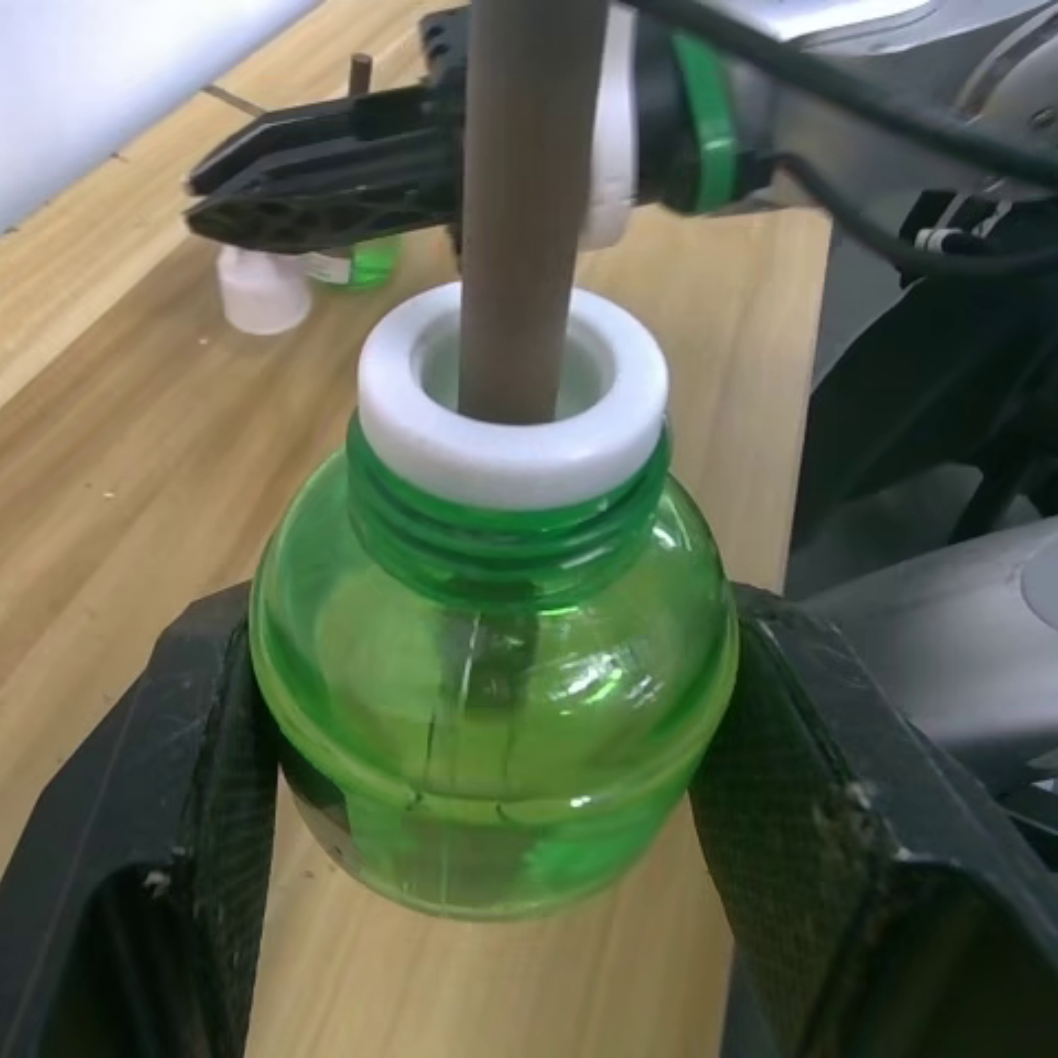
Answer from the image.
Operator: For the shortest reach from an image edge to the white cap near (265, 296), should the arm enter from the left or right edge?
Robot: Left.
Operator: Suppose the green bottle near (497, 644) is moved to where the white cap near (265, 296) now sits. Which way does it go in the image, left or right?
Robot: Left.
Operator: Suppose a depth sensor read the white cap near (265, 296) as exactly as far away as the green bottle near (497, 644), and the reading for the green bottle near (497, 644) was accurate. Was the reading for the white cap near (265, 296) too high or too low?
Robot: Too low.
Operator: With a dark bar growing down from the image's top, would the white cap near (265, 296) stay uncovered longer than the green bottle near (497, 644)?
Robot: No.
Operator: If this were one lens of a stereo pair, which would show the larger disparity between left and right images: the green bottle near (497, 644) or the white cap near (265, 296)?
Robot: The green bottle.
